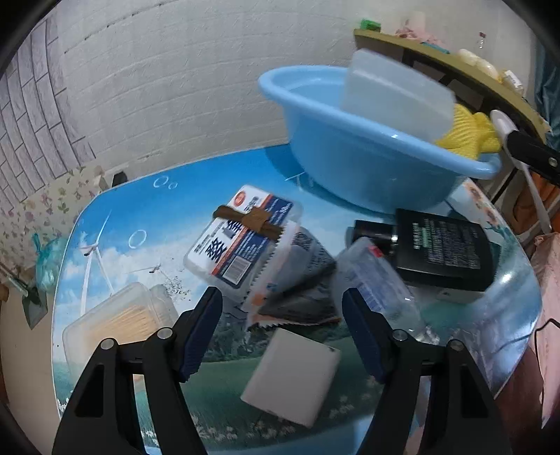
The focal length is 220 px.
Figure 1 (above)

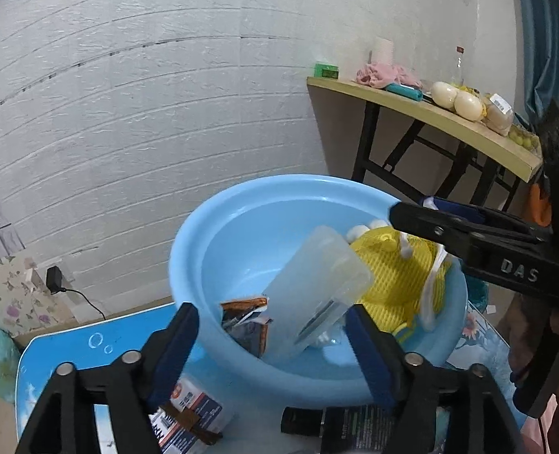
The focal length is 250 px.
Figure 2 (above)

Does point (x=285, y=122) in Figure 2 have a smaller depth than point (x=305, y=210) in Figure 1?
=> No
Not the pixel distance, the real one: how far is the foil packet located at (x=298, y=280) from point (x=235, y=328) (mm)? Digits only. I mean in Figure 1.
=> 53
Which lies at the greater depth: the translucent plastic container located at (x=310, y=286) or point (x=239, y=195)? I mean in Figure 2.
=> point (x=239, y=195)
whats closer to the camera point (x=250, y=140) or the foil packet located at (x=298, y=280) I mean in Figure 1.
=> foil packet located at (x=298, y=280)
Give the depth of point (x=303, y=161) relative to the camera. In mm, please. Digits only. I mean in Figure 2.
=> 775
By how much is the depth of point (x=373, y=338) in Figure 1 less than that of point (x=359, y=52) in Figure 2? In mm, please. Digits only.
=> 548
